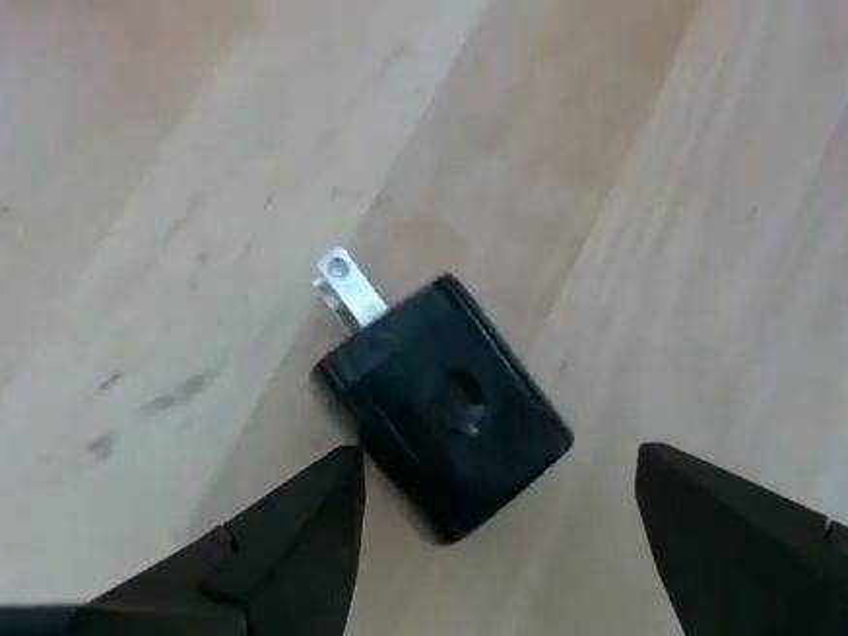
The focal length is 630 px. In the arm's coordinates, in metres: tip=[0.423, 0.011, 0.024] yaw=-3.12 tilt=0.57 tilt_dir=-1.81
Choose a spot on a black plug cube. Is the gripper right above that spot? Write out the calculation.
Black plug cube: at (441, 396)
Where the gripper would land: (488, 465)
Offset right in the picture: about -0.010 m
Offset up in the picture: about 0.012 m
Picture right, in the arm's axes = (cos(yaw), sin(yaw)) = (cos(-3.12), sin(-3.12)) = (-1.000, -0.022)
Picture up, in the arm's axes = (-sin(yaw), cos(yaw)) = (0.022, -1.000)
Move = offset right * picture right + offset up * picture up = -0.010 * (-1.000, -0.022) + 0.012 * (0.022, -1.000) = (0.010, -0.012) m
Target = tip + move = (0.423, 0.011) + (0.010, -0.012) = (0.433, -0.001) m
Length of the move = sqrt(0.010^2 + (-0.012)^2) = 0.016 m
Lined up (within 0.02 m)? 0.016 < 0.02, so yes
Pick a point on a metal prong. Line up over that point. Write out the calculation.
Metal prong: at (350, 297)
Where the gripper would land: (488, 465)
Offset right in the picture: about -0.026 m
Offset up in the picture: about 0.036 m
Picture right, in the arm's axes = (cos(yaw), sin(yaw)) = (cos(-3.12), sin(-3.12)) = (-1.000, -0.022)
Picture up, in the arm's axes = (-sin(yaw), cos(yaw)) = (0.022, -1.000)
Move = offset right * picture right + offset up * picture up = -0.026 * (-1.000, -0.022) + 0.036 * (0.022, -1.000) = (0.027, -0.035) m
Target = tip + move = (0.423, 0.011) + (0.027, -0.035) = (0.450, -0.024) m
Length of the move = sqrt(0.027^2 + (-0.035)^2) = 0.044 m
Lined up already (within 0.02 m)? 0.044 >= 0.02, so no
